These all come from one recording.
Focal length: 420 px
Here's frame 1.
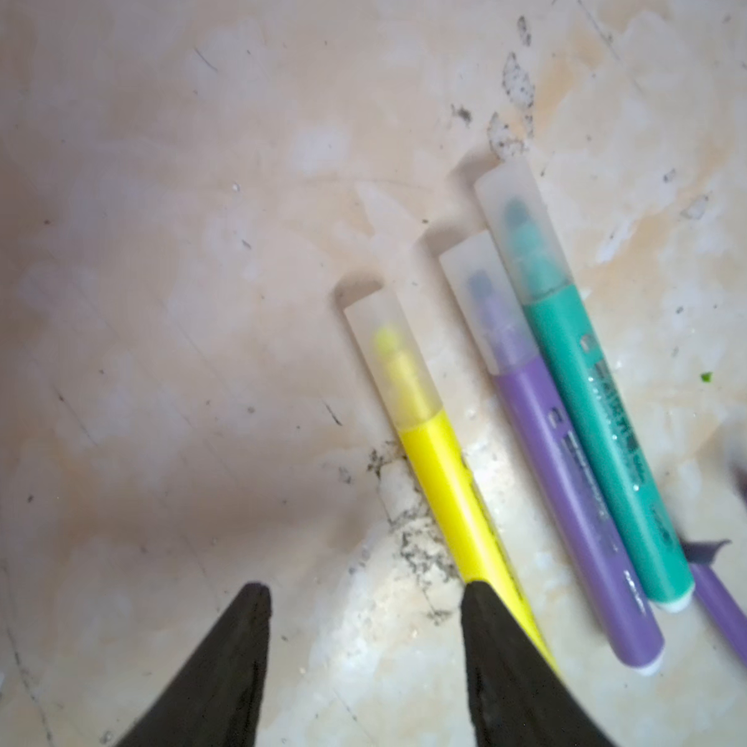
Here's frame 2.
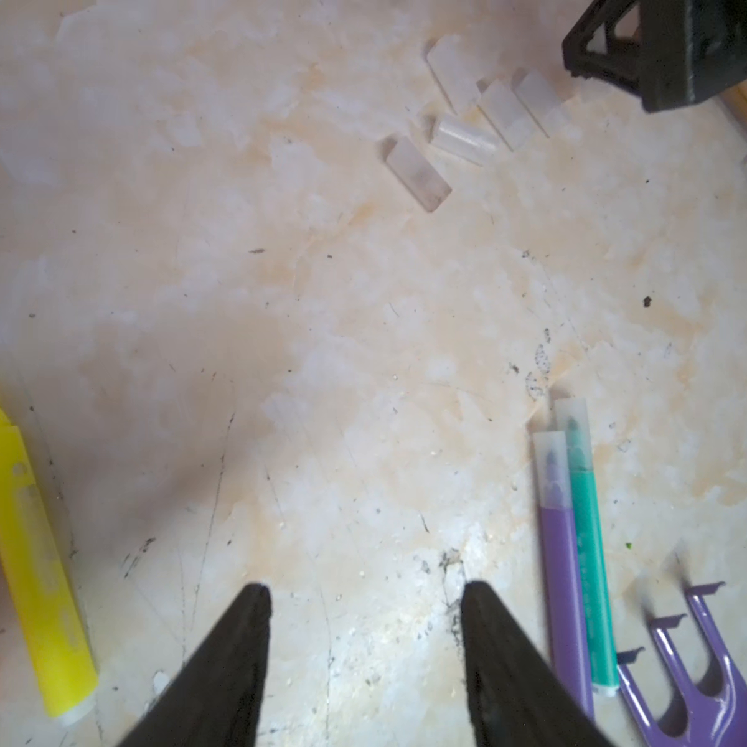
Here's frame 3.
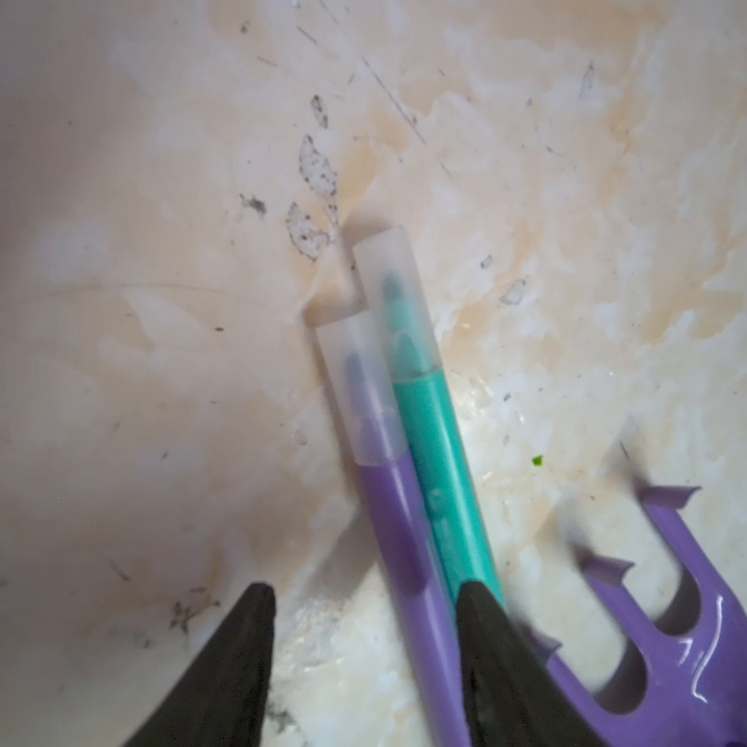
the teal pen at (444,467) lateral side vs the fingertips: Right.
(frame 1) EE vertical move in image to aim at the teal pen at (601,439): Up.
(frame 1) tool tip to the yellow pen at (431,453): 41 mm.
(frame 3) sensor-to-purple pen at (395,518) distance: 109 mm.
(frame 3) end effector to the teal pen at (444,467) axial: 26 mm.
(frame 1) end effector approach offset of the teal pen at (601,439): 37 mm.
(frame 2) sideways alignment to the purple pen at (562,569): 96 mm to the right.
